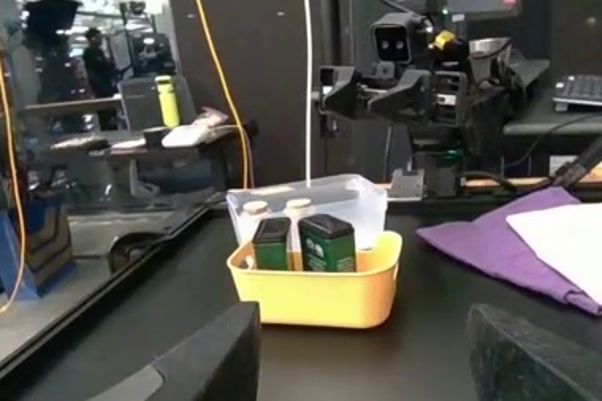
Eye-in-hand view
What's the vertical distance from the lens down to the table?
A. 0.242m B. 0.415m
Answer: A.
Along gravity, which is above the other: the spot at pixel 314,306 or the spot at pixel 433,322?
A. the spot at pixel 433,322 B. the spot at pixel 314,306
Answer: B.
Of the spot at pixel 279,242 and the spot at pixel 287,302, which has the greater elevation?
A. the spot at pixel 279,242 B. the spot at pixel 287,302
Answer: A.
